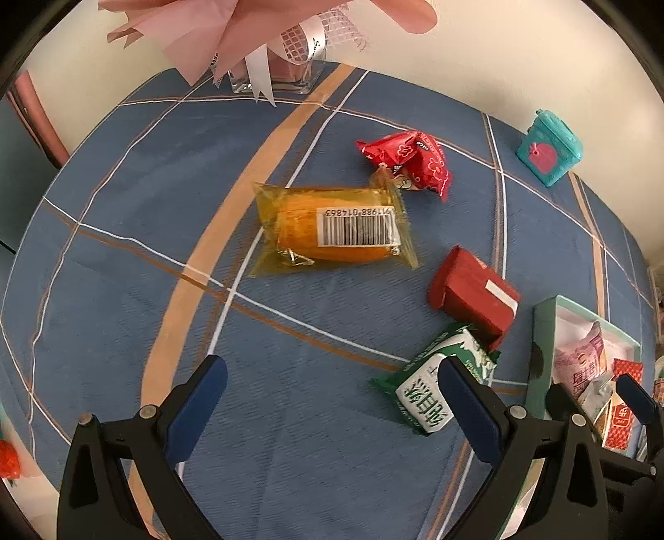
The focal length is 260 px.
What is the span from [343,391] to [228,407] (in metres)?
0.075

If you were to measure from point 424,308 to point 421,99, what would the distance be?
0.296 metres

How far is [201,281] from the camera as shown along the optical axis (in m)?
0.165

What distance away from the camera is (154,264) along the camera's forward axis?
165mm

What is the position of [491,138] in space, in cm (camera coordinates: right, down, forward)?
(22.0, -20.1, 25.3)

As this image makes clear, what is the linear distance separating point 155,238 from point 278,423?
17.1 centimetres

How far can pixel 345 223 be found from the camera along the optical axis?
5.57 inches

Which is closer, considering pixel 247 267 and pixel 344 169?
pixel 247 267

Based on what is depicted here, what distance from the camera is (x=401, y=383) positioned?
135 mm

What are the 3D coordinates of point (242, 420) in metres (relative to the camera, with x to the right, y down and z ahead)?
(-0.055, 0.085, 0.138)

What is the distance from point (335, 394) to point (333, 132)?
23.1 centimetres

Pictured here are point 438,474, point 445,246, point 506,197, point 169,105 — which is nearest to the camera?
point 438,474

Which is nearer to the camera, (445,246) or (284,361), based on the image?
(284,361)

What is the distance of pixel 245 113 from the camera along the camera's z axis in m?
0.229

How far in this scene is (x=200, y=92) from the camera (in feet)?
0.831

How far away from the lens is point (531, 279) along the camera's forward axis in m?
0.186

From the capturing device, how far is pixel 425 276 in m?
0.179

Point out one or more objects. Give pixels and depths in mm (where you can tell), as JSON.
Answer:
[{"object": "pink paper bouquet", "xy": [270, 46]}, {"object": "small red packet", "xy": [409, 160], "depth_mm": 173}, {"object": "barcode", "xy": [336, 227], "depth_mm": 142}, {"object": "green-and-white packet", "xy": [431, 380]}, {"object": "white strip", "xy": [501, 296], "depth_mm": 154}, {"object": "mint-rimmed white box", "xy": [542, 332], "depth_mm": 157}]
